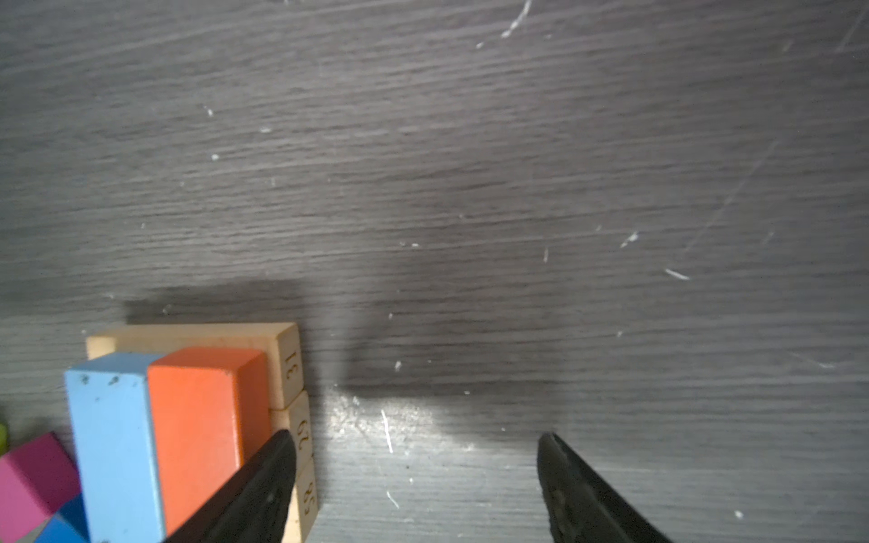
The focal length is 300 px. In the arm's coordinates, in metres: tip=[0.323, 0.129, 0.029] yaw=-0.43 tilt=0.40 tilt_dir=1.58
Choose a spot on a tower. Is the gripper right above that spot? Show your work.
Tower: at (197, 399)
Spot straight below the gripper: (424, 413)
Gap right in the picture: about -0.066 m
Gap up in the picture: about 0.014 m
Picture right, in the arm's axes = (cos(yaw), sin(yaw)) = (cos(-0.43), sin(-0.43)) = (0.909, -0.417)
Picture up, in the arm's axes = (-sin(yaw), cos(yaw)) = (0.417, 0.909)
Move = gap right * picture right + gap up * picture up = -0.066 * (0.909, -0.417) + 0.014 * (0.417, 0.909) = (-0.054, 0.040) m
Goal = tip + move = (0.323, 0.129) + (-0.054, 0.040) = (0.269, 0.169) m
Distance to move = sqrt((-0.054)^2 + 0.040^2) = 0.067 m
Lined up (within 0.02 m)? 0.067 >= 0.02, so no
